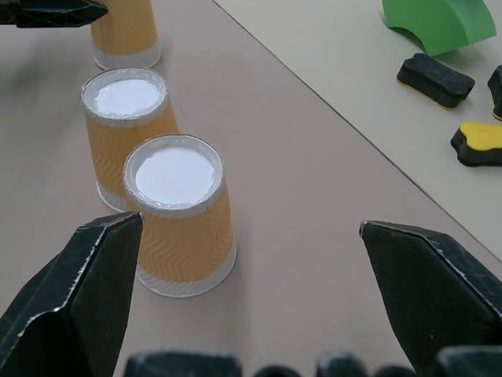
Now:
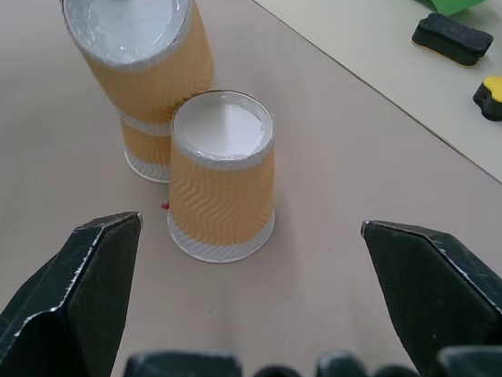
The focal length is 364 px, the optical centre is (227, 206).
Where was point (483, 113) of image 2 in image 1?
[458, 158]
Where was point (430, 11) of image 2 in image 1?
[417, 50]
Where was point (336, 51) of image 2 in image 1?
[319, 86]
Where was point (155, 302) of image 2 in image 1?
hidden
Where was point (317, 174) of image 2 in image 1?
[284, 212]
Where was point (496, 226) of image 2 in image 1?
hidden
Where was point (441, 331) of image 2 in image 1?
on the gripper
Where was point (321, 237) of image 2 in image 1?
[279, 277]
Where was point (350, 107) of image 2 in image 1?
[326, 144]
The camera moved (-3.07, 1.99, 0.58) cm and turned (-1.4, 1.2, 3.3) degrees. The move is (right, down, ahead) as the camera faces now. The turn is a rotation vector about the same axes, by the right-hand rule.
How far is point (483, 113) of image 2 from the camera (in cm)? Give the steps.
Same point in image 1: (458, 158)
Lens distortion: small
Without the rotation = (458, 158) rotated by (1.4, -1.2, -3.3) degrees = (445, 137)
Shift in x = 445 - 483 = -38 px
Pixels from centre = 445 - 227 = 218 px
Depth = (focal length * move right - pixels from centre * move ahead) / shift = (364 * (-3.07) - 218 * 0.58) / (-38) = (-1117.48 - 126.44) / (-38) = -1243.92 / (-38) = 32.7 cm
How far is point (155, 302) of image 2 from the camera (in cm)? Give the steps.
Same point in image 1: hidden, so can't triangulate
Depth by eye ~ 21.6 cm
